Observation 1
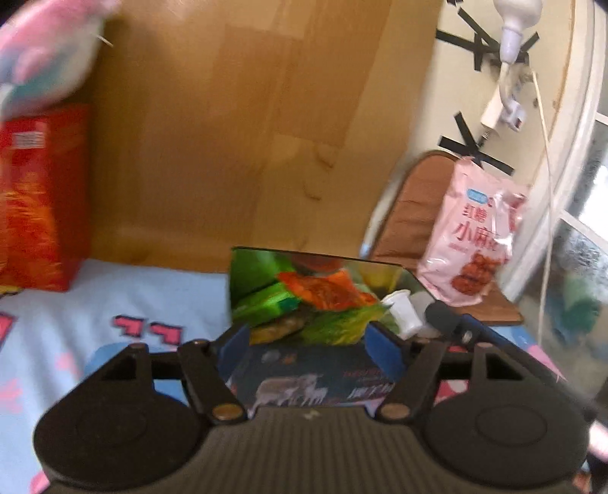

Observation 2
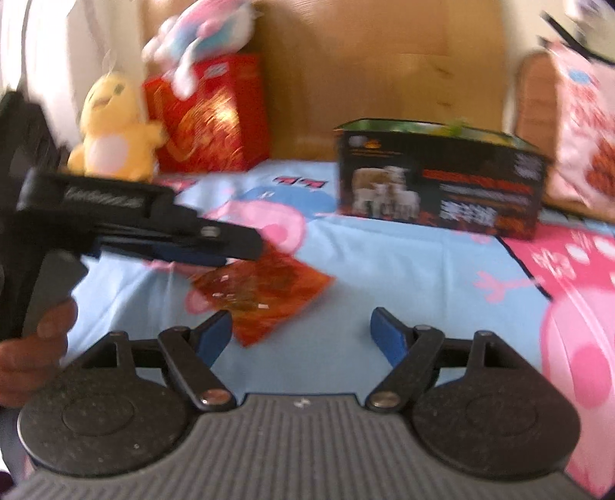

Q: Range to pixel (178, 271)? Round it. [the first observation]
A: About 32cm
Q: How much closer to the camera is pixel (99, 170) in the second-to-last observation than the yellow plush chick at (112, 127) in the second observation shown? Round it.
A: 10cm
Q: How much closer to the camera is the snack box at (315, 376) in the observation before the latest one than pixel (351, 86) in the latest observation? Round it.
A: 21cm
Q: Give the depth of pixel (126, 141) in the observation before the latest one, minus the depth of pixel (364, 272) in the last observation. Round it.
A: 6cm
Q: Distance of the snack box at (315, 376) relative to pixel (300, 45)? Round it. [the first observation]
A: About 33cm
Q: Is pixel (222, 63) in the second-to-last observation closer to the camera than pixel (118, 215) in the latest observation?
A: No
